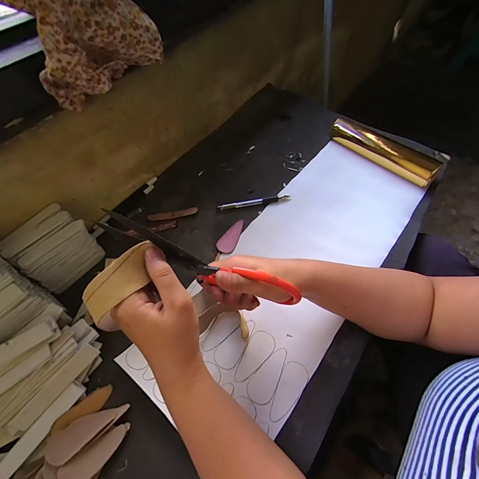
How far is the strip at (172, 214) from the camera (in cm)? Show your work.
Edge pixels: (147, 219), (198, 210)
Real size across the line of sight ≈ 9.1 cm
Apparent size = √((198 − 147)² + (219 − 210)²) = 52 px
Focal length ≈ 270 px
Distance from the camera = focal length × real size ÷ apparent size = 270 × 9.1 ÷ 52 = 47.2 cm
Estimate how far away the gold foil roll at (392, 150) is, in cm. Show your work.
Edge pixels: (331, 128), (435, 176)
Real size across the line of sight ≈ 22.8 cm
Apparent size = √((435 − 331)² + (176 − 128)²) = 115 px
Distance from the camera = focal length × real size ÷ apparent size = 270 × 22.8 ÷ 115 = 53.5 cm
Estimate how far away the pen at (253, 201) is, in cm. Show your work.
Edge pixels: (216, 209), (290, 197)
Real size across the line of sight ≈ 13.7 cm
Apparent size = √((290 − 216)² + (209 − 197)²) = 75 px
Distance from the camera = focal length × real size ÷ apparent size = 270 × 13.7 ÷ 75 = 49.3 cm
